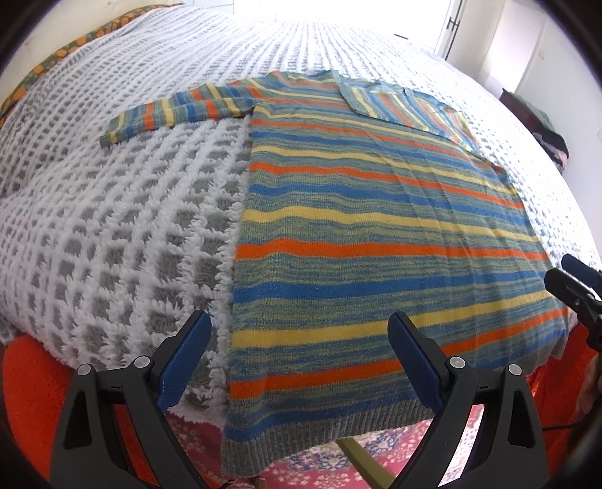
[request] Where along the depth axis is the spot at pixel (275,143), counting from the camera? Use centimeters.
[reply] 20
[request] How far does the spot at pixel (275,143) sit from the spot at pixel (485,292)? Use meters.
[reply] 0.22
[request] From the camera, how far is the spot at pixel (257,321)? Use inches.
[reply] 5
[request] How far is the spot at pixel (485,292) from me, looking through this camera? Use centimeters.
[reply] 13
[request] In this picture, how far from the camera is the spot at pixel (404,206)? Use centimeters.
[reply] 17
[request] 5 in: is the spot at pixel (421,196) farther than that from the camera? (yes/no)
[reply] Yes.
